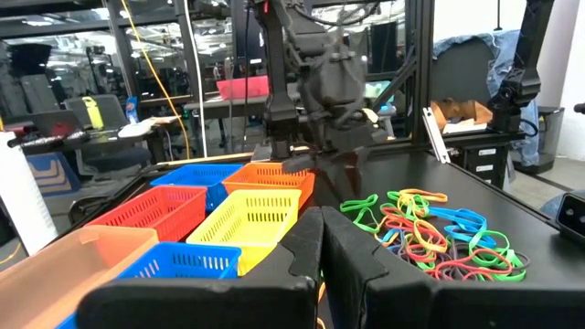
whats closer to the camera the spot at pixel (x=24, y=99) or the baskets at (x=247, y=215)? The baskets at (x=247, y=215) are closest.
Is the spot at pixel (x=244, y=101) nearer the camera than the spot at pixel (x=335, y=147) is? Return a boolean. False
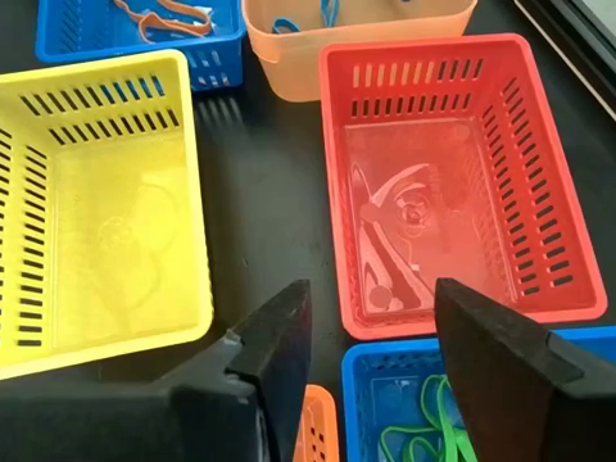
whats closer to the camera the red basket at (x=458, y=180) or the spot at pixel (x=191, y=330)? The spot at pixel (x=191, y=330) is closest.
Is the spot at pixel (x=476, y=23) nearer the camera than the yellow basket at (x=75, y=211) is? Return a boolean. False
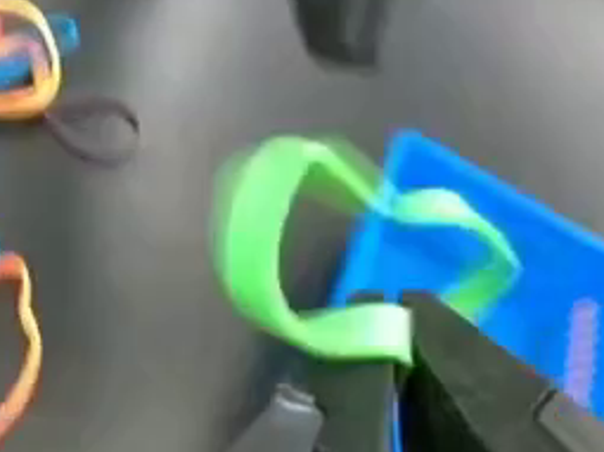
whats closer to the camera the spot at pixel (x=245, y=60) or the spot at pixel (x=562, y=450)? The spot at pixel (x=562, y=450) is closest.
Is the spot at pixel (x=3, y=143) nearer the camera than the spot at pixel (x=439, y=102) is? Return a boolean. True
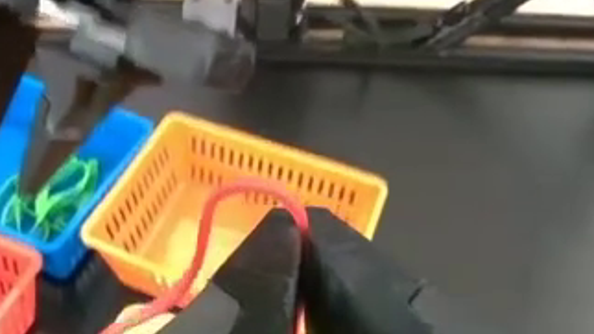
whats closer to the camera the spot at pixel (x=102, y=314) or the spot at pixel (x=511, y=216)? The spot at pixel (x=102, y=314) is closest.
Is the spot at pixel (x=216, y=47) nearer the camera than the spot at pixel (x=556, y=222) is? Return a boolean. True
